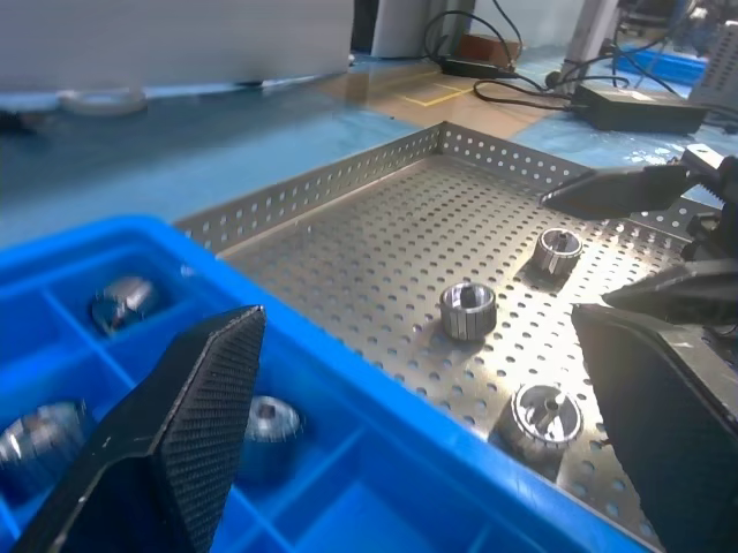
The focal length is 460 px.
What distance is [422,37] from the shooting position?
3.259 feet

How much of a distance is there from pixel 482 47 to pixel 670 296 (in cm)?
95.5

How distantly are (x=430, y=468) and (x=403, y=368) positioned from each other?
0.102 meters

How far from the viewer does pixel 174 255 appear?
238 millimetres

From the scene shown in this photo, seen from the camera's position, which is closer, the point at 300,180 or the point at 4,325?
the point at 4,325

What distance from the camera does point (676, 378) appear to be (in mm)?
70

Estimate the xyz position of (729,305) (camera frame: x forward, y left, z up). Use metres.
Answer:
(0.186, -0.149, -0.011)

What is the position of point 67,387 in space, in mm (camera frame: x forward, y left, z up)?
(193, 130, -47)

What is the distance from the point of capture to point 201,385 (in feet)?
0.234

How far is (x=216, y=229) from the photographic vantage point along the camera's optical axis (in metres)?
0.328

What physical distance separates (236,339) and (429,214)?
0.362m

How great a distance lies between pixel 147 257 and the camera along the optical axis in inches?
9.82

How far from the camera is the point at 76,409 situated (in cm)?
18.4

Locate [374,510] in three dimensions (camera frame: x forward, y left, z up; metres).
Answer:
(0.183, -0.002, -0.094)

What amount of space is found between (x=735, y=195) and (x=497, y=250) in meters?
0.184

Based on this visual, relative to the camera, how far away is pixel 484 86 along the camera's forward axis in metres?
0.876

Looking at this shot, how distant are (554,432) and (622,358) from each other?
15.3 centimetres

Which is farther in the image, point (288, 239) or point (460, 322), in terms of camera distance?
point (288, 239)

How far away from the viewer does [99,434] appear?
0.061 meters

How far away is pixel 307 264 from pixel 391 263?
2.56 inches

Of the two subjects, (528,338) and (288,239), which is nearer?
(528,338)

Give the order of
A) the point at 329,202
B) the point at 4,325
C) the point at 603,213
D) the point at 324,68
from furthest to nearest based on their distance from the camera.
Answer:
the point at 324,68 → the point at 329,202 → the point at 603,213 → the point at 4,325

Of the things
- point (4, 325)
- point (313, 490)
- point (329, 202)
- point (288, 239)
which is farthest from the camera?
point (329, 202)
